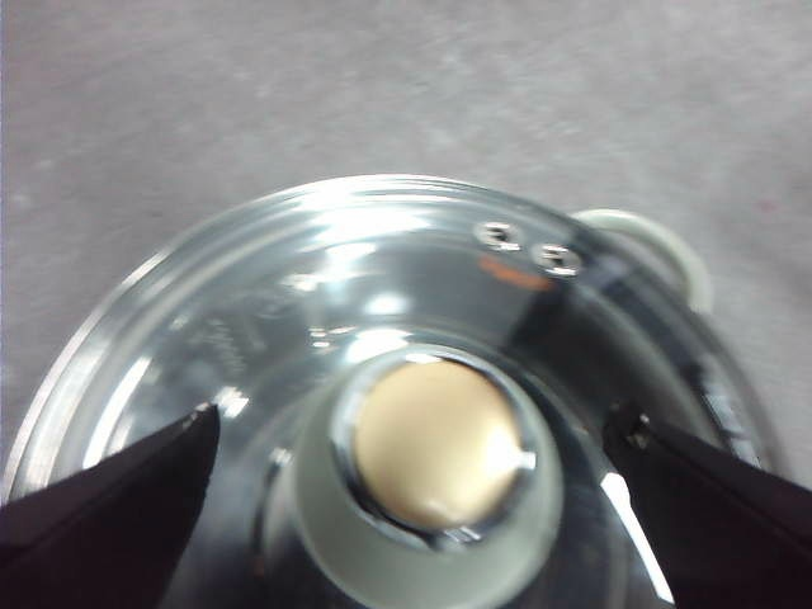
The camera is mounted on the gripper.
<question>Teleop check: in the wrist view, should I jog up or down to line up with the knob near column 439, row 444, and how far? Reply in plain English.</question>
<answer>Shift 0.2 inches down to line up.</answer>
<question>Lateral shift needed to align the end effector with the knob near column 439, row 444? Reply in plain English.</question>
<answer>From here, 0.2 inches right.</answer>
